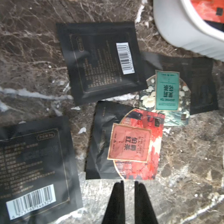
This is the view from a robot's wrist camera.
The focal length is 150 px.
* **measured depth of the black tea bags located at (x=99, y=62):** 162 mm
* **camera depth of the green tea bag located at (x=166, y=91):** 183 mm
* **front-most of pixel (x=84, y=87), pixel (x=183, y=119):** pixel (x=84, y=87)
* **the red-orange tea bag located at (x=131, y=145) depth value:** 170 mm
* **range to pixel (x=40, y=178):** 146 mm
